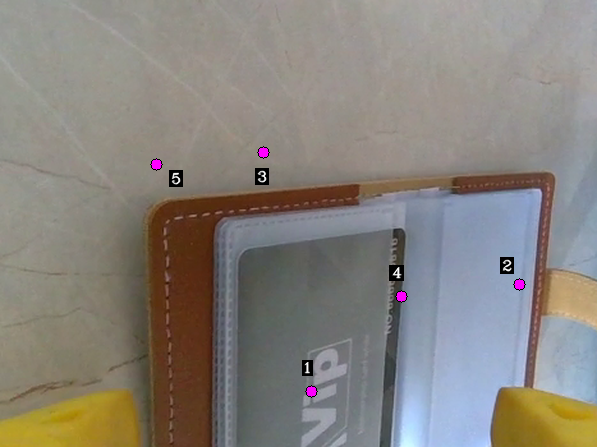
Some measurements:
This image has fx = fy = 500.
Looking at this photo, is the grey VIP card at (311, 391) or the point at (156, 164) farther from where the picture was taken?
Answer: the grey VIP card at (311, 391)
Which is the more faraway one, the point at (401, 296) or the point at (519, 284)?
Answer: the point at (519, 284)
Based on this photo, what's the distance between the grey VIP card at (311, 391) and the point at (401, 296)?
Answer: 3.7 cm
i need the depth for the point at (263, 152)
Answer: 11.8 cm
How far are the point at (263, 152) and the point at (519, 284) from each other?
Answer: 11.4 cm
